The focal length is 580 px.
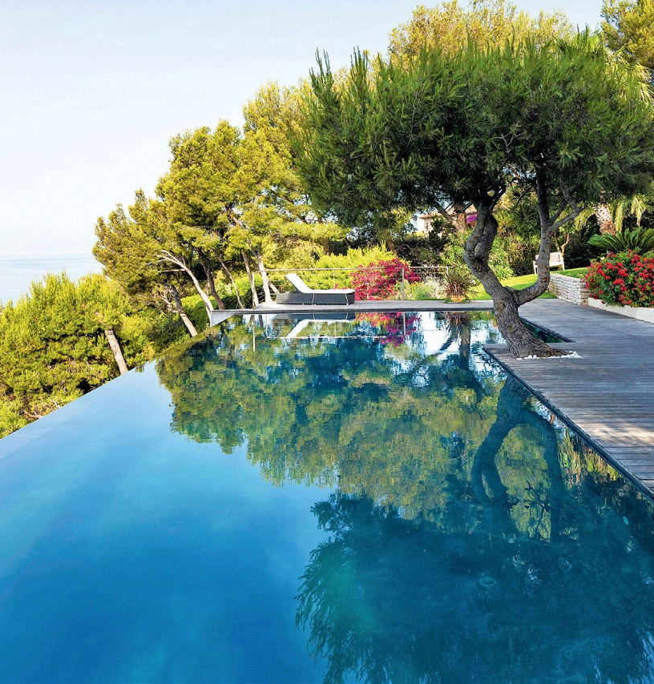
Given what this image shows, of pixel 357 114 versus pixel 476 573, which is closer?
pixel 476 573

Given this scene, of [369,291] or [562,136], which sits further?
[369,291]

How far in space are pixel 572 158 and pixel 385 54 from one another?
84.3ft

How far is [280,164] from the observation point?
24452 mm

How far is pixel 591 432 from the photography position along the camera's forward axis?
17.6 feet

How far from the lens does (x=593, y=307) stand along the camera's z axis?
15.2 meters

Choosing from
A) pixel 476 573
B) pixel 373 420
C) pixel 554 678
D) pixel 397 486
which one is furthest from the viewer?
pixel 373 420

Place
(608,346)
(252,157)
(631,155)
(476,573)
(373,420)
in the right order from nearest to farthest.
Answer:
(476,573), (373,420), (631,155), (608,346), (252,157)

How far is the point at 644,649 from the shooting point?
109 inches

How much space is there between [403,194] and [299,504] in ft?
18.9

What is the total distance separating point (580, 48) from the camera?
7.77m

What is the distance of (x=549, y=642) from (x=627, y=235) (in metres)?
13.6

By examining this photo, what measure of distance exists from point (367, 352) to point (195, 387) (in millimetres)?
3516

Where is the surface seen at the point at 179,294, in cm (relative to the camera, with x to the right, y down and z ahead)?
(-910, -293, 3579)

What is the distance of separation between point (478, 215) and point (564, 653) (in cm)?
716

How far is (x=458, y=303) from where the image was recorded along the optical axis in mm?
17052

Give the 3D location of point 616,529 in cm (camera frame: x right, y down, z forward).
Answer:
(195, 126, 391)

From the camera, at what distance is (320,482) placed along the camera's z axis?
4.99 meters

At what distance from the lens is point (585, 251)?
28025 millimetres

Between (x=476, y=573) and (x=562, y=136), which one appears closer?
(x=476, y=573)

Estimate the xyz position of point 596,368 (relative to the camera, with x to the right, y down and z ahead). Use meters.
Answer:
(3.72, 0.37, 8.01)

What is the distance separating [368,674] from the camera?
2.69 meters

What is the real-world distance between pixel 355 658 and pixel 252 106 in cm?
3494
